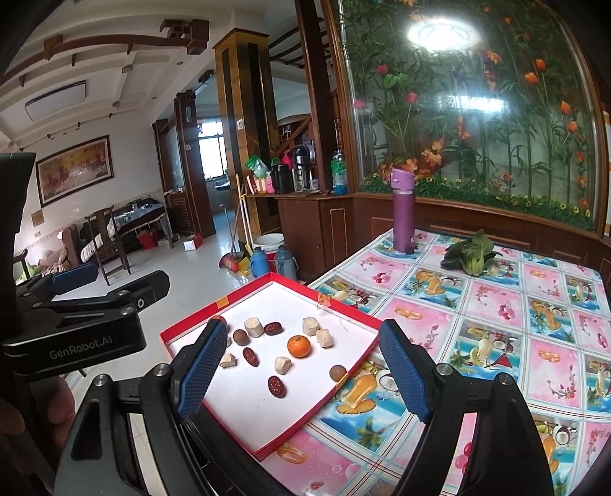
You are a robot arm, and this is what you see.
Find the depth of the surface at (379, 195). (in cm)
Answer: 145.0
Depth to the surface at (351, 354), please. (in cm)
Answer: 30.5
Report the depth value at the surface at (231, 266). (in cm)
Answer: 232.8
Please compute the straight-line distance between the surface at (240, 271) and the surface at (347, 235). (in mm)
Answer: 1163
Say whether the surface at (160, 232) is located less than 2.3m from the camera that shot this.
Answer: No
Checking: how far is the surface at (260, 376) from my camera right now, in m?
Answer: 0.275
